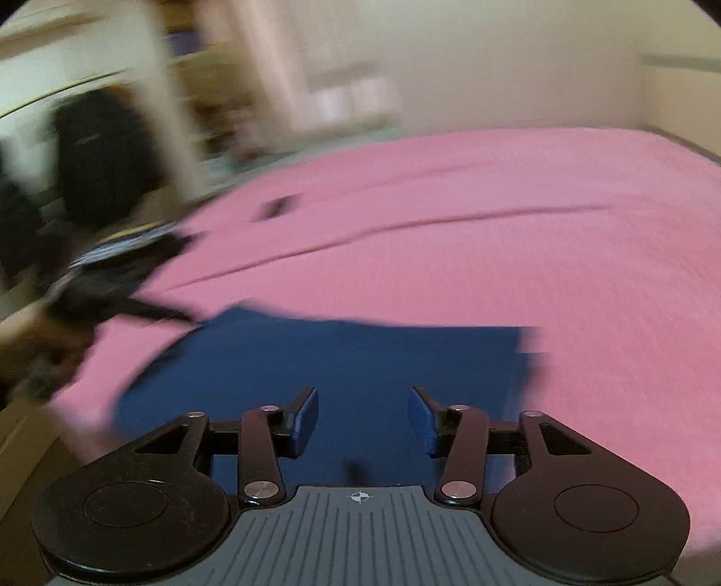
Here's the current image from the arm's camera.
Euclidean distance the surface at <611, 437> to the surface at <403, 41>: 148 centimetres
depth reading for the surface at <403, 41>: 103 centimetres
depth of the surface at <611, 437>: 15 centimetres
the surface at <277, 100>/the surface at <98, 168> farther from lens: The surface at <277, 100>
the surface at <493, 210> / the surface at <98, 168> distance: 141 centimetres
